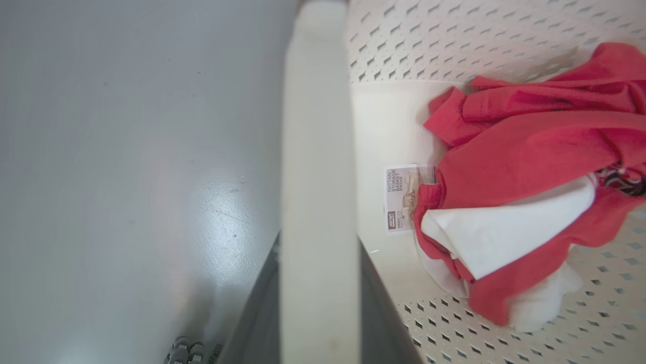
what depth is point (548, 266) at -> 156 millimeters
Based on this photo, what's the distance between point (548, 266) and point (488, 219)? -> 54 millimeters
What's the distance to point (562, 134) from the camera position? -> 139 millimeters
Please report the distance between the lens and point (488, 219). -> 156 millimeters
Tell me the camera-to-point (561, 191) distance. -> 145 millimeters
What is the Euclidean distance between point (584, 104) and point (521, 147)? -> 62 millimeters
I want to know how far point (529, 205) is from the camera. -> 148 millimeters
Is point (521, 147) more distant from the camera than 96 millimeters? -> Yep
